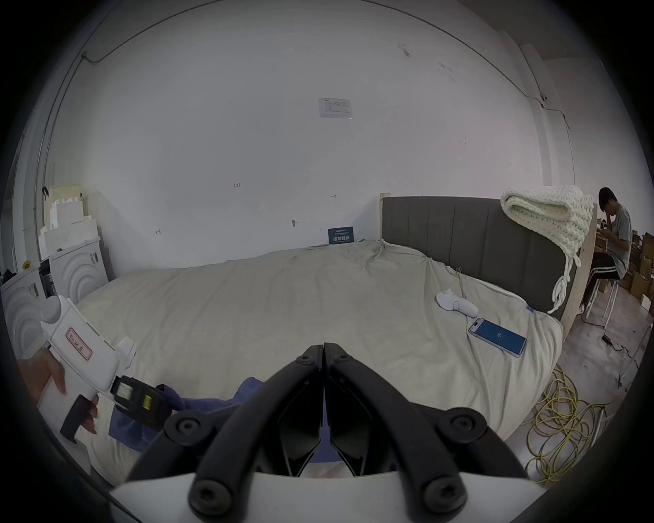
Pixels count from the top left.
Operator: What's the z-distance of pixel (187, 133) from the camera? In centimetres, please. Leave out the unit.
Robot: 86.2
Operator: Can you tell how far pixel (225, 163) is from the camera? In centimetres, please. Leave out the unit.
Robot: 100.3
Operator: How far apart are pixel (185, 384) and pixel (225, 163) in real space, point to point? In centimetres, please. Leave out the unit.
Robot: 119.0
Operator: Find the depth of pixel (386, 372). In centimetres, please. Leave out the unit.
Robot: 30.9
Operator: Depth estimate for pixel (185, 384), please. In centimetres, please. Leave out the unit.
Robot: 26.2
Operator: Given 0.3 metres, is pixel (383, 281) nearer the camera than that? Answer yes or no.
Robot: no
